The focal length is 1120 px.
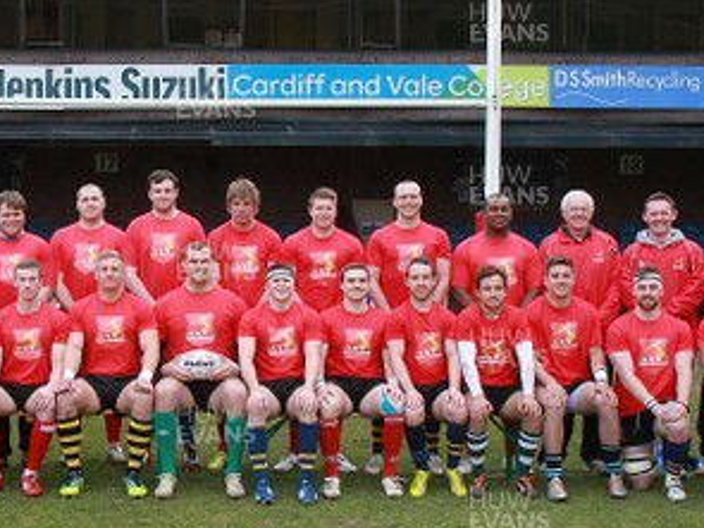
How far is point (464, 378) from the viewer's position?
23.2ft

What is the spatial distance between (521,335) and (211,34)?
15290 millimetres

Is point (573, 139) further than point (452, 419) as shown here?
Yes

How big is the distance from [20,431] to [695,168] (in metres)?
17.9

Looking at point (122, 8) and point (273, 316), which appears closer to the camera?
point (273, 316)

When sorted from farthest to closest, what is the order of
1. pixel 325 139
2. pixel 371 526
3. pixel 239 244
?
pixel 325 139
pixel 239 244
pixel 371 526

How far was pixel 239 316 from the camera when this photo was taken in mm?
7100

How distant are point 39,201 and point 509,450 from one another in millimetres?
15726

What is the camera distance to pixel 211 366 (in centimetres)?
689

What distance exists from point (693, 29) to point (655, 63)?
2.33 meters

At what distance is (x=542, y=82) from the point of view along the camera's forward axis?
65.2 ft

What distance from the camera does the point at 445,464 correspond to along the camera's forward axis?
7.53 meters

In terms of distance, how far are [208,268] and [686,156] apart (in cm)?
1734

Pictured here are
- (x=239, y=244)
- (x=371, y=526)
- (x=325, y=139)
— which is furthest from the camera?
(x=325, y=139)

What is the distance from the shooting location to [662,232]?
7.71 meters

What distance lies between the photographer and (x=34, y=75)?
19.0 m

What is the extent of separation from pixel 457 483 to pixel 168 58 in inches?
566

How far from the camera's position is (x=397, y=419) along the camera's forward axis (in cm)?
700

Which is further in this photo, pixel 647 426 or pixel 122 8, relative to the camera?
pixel 122 8

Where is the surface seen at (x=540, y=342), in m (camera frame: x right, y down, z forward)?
(1.18, 0.50, 7.29)

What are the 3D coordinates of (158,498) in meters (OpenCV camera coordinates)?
(-1.16, 1.41, 6.71)

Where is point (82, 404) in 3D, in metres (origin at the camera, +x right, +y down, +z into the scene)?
(-1.64, 0.86, 6.71)

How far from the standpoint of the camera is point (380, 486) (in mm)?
7170
